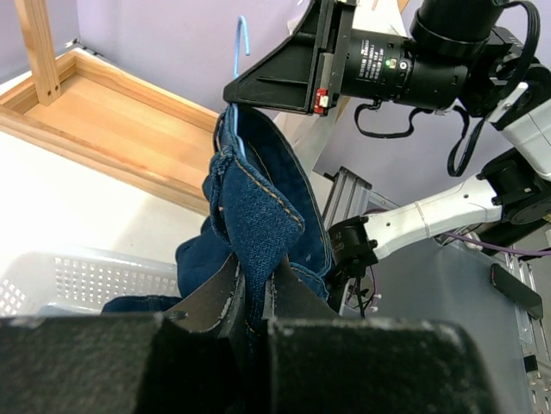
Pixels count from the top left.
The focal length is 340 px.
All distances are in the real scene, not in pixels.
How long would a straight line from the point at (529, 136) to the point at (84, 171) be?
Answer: They're about 66.9 cm apart.
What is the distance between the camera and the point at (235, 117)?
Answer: About 28.9 cm.
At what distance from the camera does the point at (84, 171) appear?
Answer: Its depth is about 61.5 cm.
